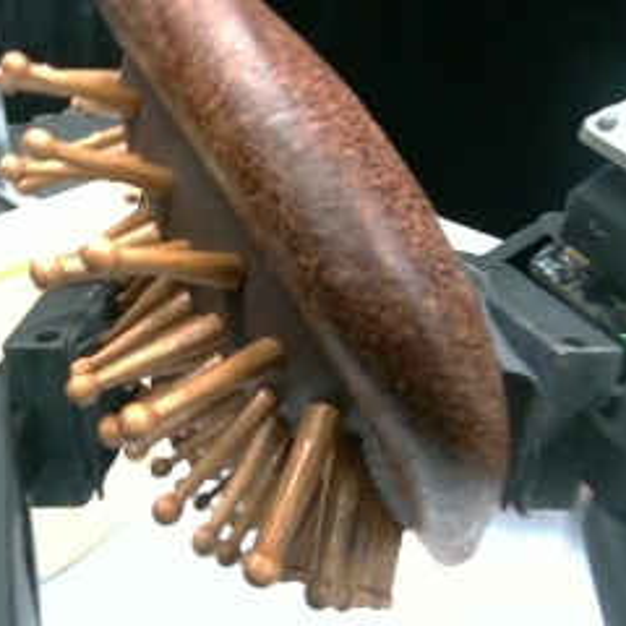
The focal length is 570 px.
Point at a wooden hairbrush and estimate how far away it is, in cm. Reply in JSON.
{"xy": [293, 387], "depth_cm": 8.8}
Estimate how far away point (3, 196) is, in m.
1.79
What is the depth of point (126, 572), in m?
0.25
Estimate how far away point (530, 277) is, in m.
0.20
